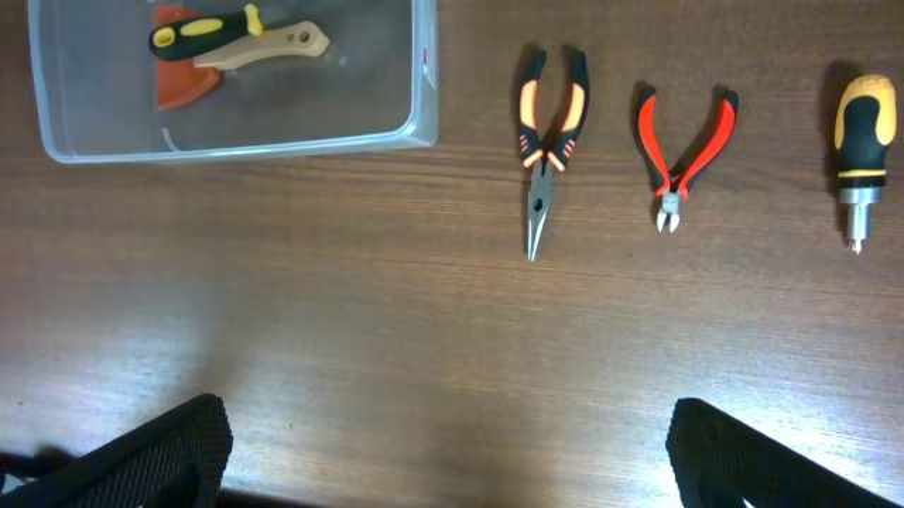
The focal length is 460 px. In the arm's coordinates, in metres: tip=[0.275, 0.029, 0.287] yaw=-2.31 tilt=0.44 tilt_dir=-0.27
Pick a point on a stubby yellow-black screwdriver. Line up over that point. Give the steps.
Stubby yellow-black screwdriver: pixel (867, 115)
Where the gripper would land: (522, 280)
Offset right in the image: about 0.229 m
Offset up in the image: about 0.121 m
Image right, in the arm's axes = (cos(yaw), sin(yaw)) = (cos(-2.31), sin(-2.31)) = (-0.674, -0.739)
Image up, in the arm's axes = (-sin(yaw), cos(yaw)) = (0.739, -0.674)
Move = offset right * image right + offset up * image up = 0.229 * (-0.674, -0.739) + 0.121 * (0.739, -0.674) = (-0.065, -0.251) m
Goal = tip + move = (0.275, 0.029) + (-0.065, -0.251) = (0.210, -0.222) m
Distance to move = sqrt((-0.065)^2 + (-0.251)^2) = 0.259 m
Lined up before the move (within 0.02 m)? 0.259 >= 0.02, so no
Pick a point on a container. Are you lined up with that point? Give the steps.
Container: pixel (349, 100)
Where the gripper would land: (522, 280)
Offset right in the image: about -0.155 m
Offset up in the image: about 0.159 m
Image right, in the arm's axes = (cos(yaw), sin(yaw)) = (cos(-2.31), sin(-2.31)) = (-0.674, -0.739)
Image up, in the arm's axes = (-sin(yaw), cos(yaw)) = (0.739, -0.674)
Move = offset right * image right + offset up * image up = -0.155 * (-0.674, -0.739) + 0.159 * (0.739, -0.674) = (0.222, 0.007) m
Goal = tip + move = (0.275, 0.029) + (0.222, 0.007) = (0.497, 0.036) m
Distance to move = sqrt(0.222^2 + 0.007^2) = 0.222 m
Lined up (within 0.02 m)? 0.222 >= 0.02, so no
